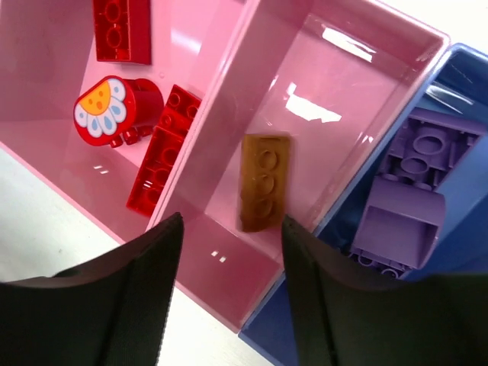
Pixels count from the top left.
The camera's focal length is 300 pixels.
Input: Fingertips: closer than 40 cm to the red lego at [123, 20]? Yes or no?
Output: yes
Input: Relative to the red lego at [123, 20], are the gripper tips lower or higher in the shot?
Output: lower
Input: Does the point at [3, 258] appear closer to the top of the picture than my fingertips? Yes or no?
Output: no
